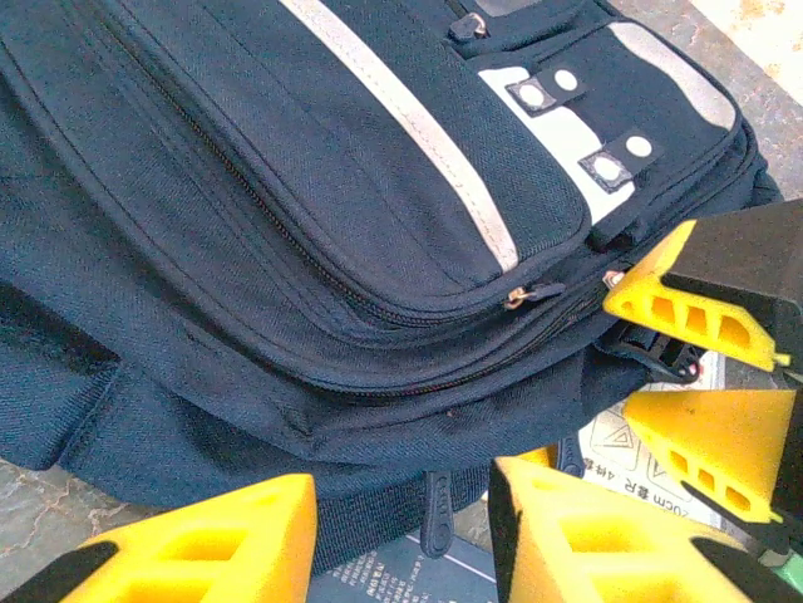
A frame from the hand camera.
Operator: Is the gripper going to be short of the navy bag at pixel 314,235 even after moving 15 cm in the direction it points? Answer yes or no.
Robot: no
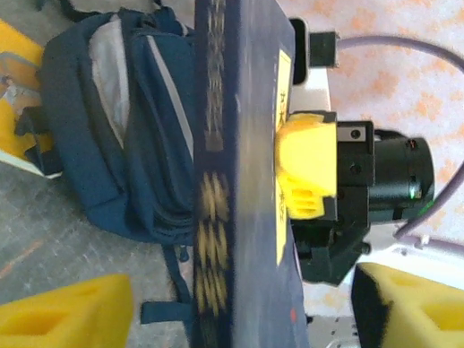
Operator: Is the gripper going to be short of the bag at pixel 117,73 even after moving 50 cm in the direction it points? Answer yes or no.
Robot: no
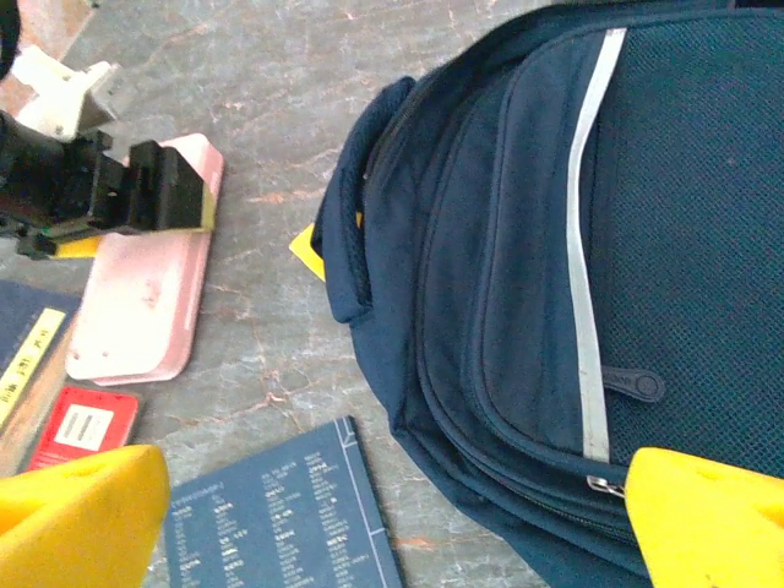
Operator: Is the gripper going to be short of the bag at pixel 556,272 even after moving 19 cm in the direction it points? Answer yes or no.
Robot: no
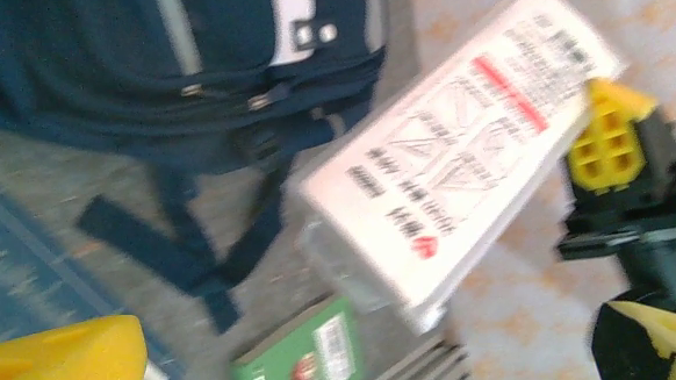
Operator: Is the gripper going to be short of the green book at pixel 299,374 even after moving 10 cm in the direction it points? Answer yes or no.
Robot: yes
